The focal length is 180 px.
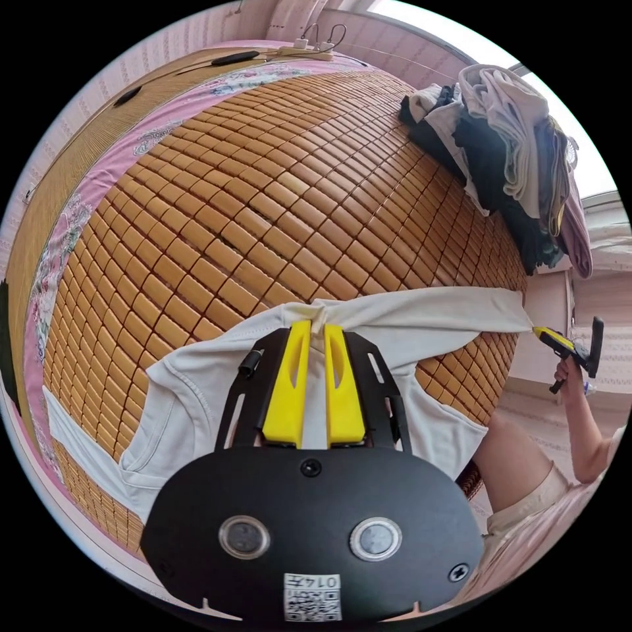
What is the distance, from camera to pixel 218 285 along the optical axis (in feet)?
0.69

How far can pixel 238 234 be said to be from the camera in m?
0.21

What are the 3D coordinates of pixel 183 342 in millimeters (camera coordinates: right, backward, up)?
(-175, -198, -26)

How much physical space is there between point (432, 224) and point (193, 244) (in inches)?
16.25

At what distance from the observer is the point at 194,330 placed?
20.2cm

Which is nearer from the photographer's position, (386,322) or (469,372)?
(386,322)

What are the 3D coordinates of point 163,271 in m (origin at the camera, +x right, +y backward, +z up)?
(-0.208, -0.188, 0.067)

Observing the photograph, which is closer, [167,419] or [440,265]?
[167,419]

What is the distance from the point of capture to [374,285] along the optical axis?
0.854 ft

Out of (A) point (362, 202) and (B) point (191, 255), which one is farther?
(A) point (362, 202)

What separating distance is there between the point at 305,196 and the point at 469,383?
0.48 meters

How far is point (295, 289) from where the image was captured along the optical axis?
234mm

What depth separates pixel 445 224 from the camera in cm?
30.8

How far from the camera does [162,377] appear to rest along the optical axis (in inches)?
6.78

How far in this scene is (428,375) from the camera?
0.28 meters

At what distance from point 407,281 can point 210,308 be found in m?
0.29

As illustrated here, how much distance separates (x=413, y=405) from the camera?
0.27 metres

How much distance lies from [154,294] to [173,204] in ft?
0.45

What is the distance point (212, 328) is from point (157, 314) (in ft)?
0.28

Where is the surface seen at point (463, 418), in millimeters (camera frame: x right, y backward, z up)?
(315, -302, -212)

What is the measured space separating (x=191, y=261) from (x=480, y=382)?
60.8cm
